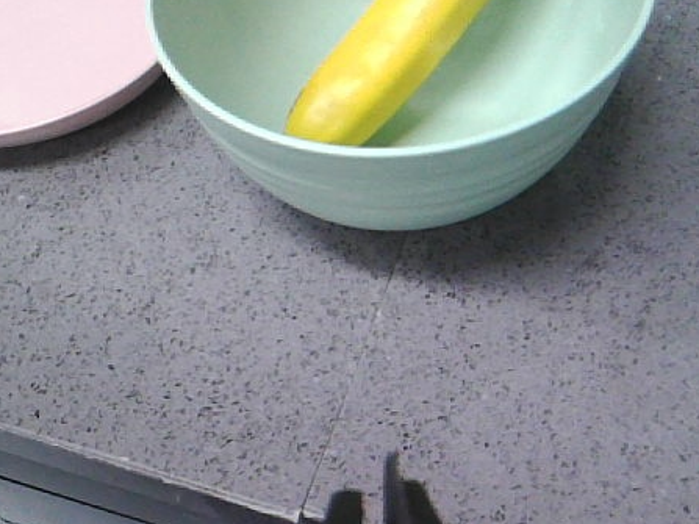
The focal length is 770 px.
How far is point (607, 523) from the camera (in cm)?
28.4
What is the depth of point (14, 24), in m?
0.437
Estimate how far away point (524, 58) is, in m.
0.374
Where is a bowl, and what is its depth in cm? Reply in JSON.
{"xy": [402, 154], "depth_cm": 25.0}
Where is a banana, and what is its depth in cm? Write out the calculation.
Pixel: (387, 60)
Edges: (355, 25), (424, 82)
Apparent size = √((424 - 355)² + (82 - 25)²) = 89 px
Actual size ≈ 3.9 cm
Depth = focal length · actual size / apparent size = 770 · 3.9 / 89 = 33.7 cm
